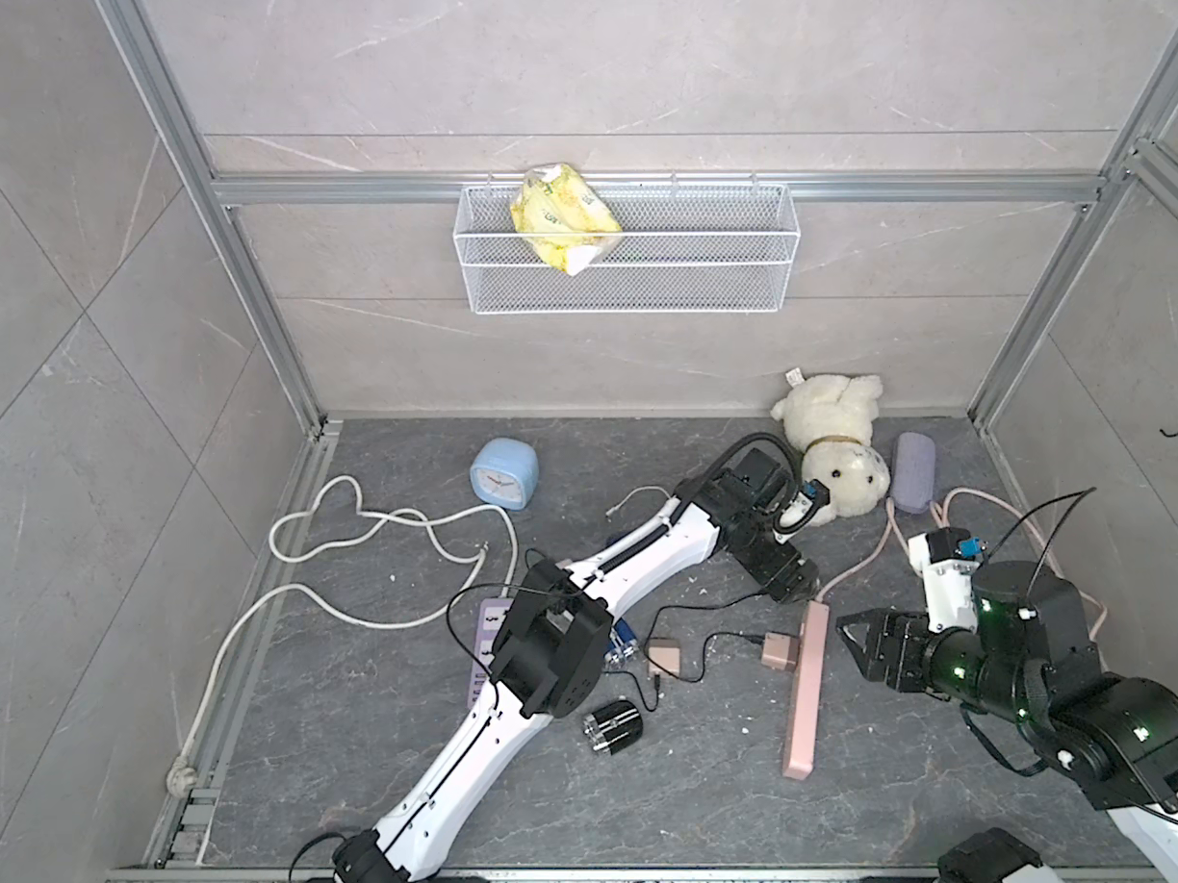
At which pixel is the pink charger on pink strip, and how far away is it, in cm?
(776, 655), 92.6 cm
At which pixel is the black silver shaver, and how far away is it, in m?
(616, 726), 0.855 m
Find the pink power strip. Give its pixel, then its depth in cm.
(813, 683), 88.5 cm
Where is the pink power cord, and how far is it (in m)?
(970, 491), 1.105 m
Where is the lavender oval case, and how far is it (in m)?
(914, 450), 1.150 m
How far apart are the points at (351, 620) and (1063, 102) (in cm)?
114.0
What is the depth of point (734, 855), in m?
0.80
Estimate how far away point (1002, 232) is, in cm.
100.3
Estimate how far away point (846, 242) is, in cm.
101.6
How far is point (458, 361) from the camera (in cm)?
117.9
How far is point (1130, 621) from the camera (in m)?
0.95
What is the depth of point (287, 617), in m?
0.99
